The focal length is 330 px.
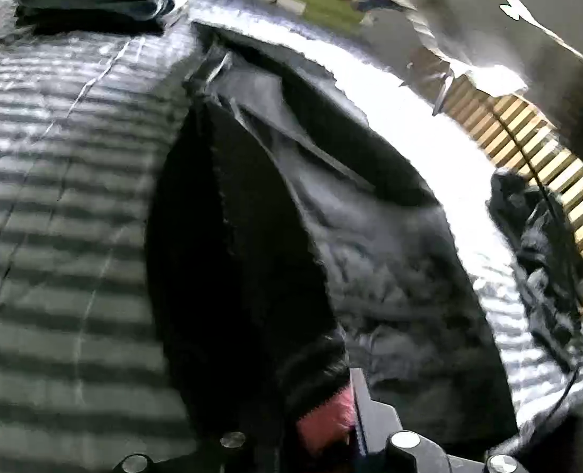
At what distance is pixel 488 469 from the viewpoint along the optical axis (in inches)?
1.99

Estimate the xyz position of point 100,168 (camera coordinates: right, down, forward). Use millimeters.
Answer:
(-125, -49, 187)

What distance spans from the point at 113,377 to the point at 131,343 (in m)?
0.02

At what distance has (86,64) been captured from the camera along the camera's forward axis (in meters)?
0.26

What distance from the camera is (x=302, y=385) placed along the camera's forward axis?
0.295 ft

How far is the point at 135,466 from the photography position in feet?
0.19

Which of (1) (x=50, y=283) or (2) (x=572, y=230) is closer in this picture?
(1) (x=50, y=283)

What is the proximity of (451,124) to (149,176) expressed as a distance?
3.406 feet

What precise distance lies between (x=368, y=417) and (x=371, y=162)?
25.6 centimetres

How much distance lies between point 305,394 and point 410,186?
0.784ft

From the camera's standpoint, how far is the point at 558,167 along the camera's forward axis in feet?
2.45

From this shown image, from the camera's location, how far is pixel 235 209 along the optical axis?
130mm

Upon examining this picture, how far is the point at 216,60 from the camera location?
35.9 centimetres

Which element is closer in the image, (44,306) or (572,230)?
(44,306)

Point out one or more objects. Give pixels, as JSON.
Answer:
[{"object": "striped bed cover", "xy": [14, 258]}]

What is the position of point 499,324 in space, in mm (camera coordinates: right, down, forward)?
(226, 89, 295)

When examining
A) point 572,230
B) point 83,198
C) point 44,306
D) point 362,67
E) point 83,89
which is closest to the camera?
point 44,306

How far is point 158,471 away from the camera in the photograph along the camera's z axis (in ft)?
0.20
